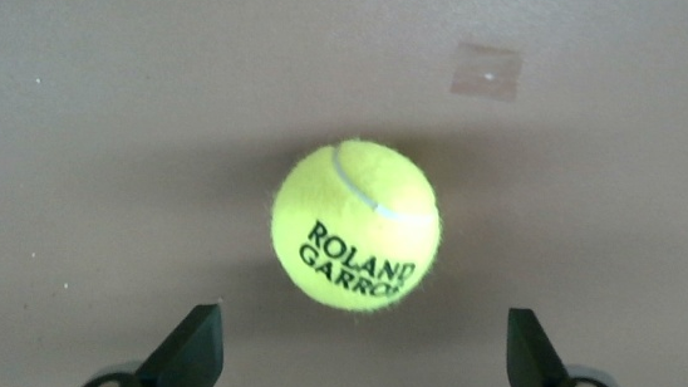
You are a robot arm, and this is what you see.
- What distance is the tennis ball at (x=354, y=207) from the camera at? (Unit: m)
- approximately 0.173 m
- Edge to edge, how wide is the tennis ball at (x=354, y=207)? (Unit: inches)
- approximately 2.6 in
